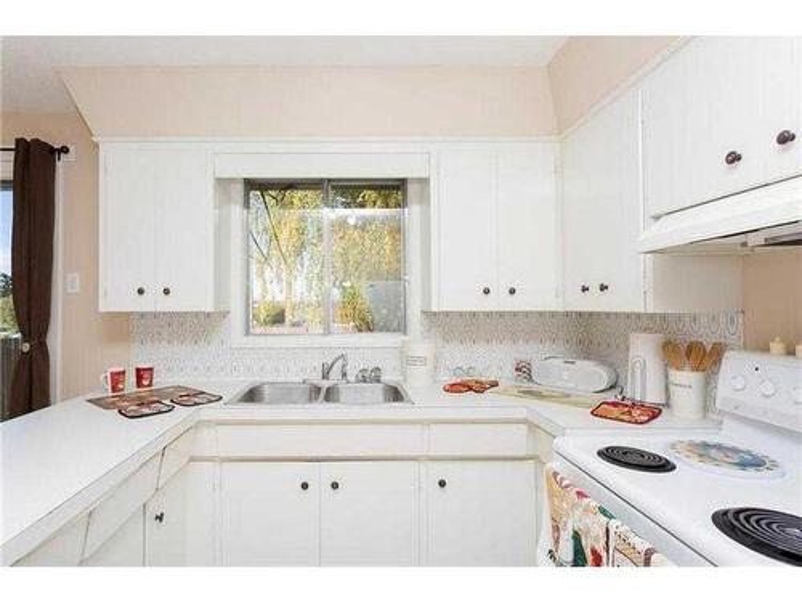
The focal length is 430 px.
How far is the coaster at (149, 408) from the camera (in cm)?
170.7
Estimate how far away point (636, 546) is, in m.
0.824
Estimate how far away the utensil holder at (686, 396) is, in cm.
158.6
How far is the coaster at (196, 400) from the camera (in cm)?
190.9
